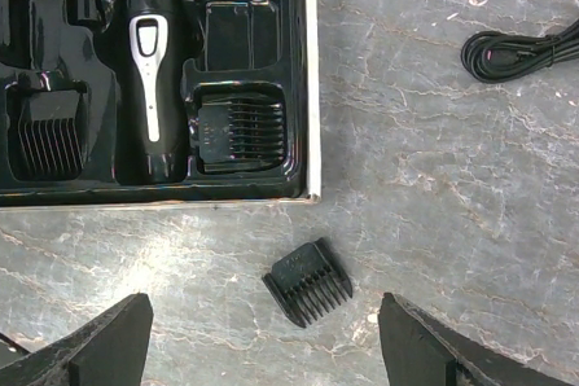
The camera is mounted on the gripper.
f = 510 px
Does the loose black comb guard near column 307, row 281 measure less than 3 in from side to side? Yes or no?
yes
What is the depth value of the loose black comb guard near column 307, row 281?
33.9 cm from the camera.
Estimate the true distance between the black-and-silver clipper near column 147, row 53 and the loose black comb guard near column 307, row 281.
Estimated: 17.6 cm.
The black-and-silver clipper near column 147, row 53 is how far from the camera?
That's 30.7 cm.
